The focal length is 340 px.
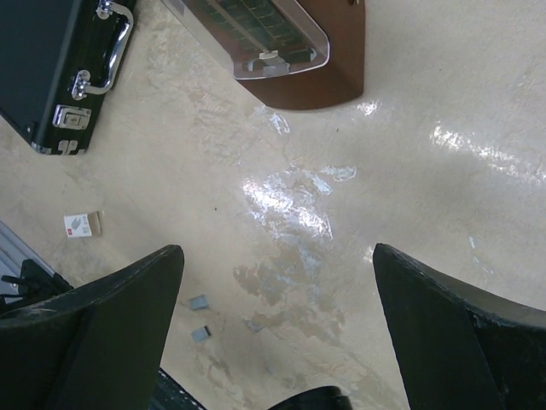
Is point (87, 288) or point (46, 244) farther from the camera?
point (46, 244)

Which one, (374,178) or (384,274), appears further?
(374,178)

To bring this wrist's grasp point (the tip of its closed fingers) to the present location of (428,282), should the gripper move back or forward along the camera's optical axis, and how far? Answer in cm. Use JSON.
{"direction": "back", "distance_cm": 5.4}

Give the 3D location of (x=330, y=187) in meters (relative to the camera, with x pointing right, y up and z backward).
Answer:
(0.045, 0.020, -0.301)

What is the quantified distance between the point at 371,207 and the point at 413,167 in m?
0.046

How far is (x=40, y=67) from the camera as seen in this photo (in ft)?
1.235

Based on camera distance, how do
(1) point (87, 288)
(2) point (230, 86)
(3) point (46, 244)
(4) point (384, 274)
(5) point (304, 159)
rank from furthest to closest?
(3) point (46, 244) → (2) point (230, 86) → (5) point (304, 159) → (4) point (384, 274) → (1) point (87, 288)

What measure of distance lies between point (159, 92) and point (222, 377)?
33.5 cm

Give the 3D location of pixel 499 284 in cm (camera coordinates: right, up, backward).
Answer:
(16.6, -5.6, -25.0)

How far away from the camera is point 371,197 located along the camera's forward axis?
0.939 ft

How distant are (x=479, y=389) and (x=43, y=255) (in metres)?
0.621

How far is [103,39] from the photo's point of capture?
14.65 inches

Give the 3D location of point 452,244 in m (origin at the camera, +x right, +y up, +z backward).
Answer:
(0.135, -0.027, -0.261)

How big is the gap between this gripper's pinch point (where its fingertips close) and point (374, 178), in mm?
163

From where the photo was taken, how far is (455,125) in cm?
25.1

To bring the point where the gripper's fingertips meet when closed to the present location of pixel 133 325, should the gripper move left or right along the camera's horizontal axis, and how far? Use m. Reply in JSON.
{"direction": "left", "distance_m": 0.043}

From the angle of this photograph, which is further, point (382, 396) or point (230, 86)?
point (230, 86)

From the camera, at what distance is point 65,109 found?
38.2 cm

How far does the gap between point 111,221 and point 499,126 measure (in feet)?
1.443

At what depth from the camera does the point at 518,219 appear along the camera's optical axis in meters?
0.240

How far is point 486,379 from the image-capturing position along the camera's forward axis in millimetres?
68

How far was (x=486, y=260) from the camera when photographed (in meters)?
0.252

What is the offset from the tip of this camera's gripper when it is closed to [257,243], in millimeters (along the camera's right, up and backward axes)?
(-22, -16, -194)

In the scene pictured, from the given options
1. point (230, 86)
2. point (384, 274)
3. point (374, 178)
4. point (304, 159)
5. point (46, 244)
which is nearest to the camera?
point (384, 274)

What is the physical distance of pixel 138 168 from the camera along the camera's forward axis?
40.9cm

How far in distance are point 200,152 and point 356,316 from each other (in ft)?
0.755

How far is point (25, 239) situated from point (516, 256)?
2.198 ft
